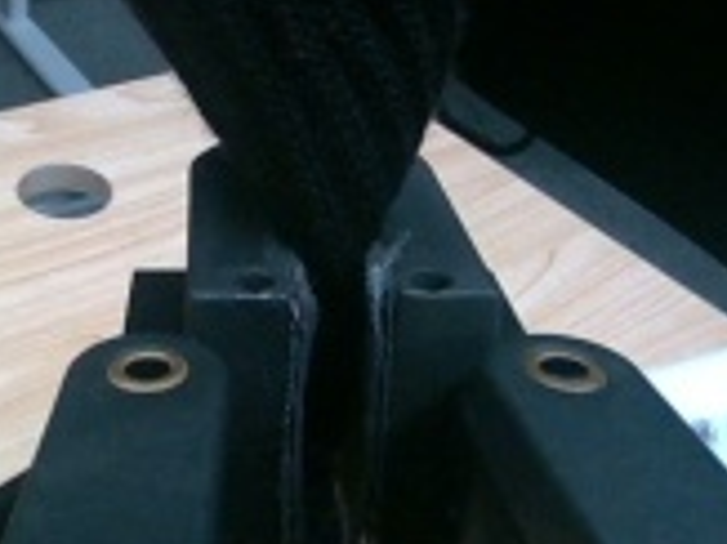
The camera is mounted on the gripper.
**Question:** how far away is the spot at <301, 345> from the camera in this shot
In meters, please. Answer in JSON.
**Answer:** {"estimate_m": 0.083}

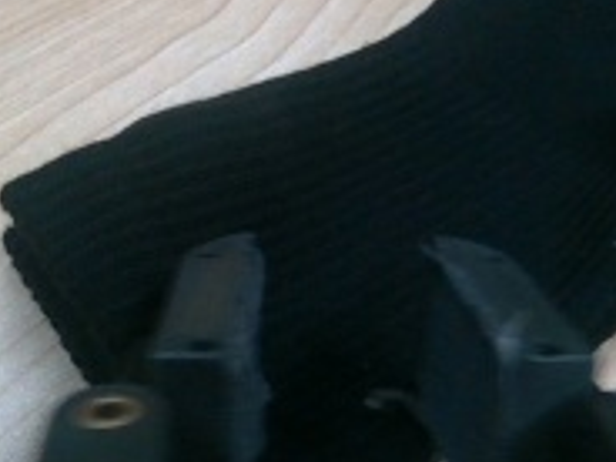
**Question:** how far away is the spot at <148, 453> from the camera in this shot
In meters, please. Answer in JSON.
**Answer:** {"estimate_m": 0.063}

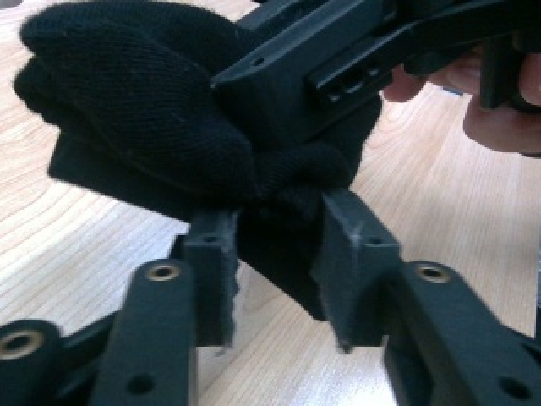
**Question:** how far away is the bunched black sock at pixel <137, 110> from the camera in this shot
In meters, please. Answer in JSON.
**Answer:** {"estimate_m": 0.072}

